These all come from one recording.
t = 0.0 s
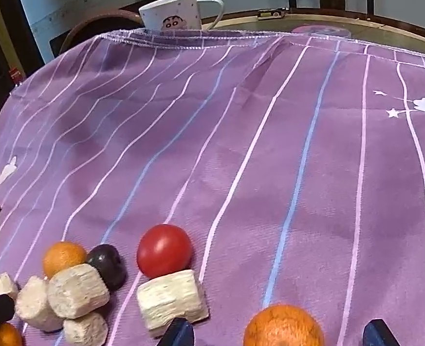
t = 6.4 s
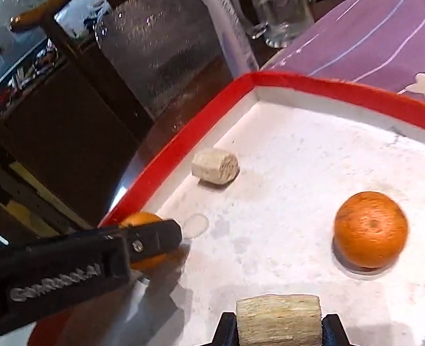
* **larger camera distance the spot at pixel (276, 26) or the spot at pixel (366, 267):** spot at pixel (276, 26)
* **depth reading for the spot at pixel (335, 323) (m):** 0.09
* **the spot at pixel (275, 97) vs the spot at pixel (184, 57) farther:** spot at pixel (184, 57)
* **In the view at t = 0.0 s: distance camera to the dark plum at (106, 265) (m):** 0.17
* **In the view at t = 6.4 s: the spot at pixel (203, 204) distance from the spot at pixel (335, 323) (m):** 0.13
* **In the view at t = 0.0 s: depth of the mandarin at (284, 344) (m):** 0.11
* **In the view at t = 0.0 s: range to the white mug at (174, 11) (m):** 0.44
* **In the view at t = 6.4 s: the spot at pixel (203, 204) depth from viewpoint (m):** 0.20
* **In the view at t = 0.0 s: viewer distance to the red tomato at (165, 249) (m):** 0.16
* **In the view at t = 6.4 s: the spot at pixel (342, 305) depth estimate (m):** 0.12
